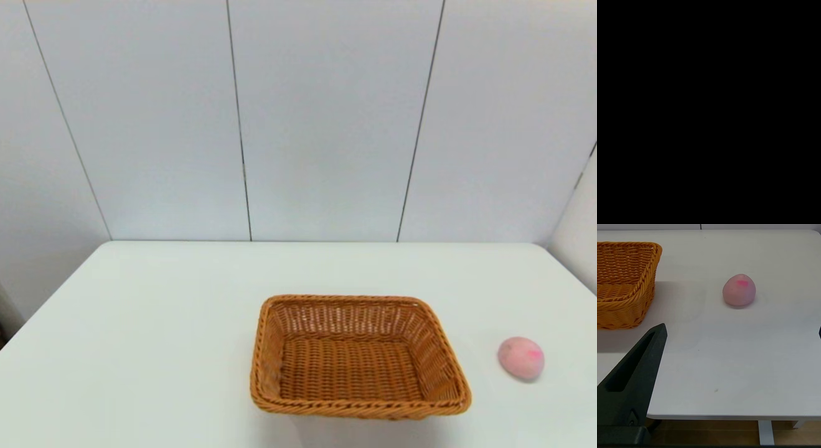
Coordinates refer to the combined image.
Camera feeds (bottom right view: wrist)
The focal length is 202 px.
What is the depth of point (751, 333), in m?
0.340
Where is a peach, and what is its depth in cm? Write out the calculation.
Pixel: (739, 290)
Edges: (722, 290), (755, 290)
Size in pixels = 755 - 722 = 33 px
Real size: about 6.2 cm
Distance from the camera = focal length * real size / size in pixels = 202 * 6.2 / 33 = 38.0 cm
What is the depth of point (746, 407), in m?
0.255
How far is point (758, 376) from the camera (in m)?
0.285
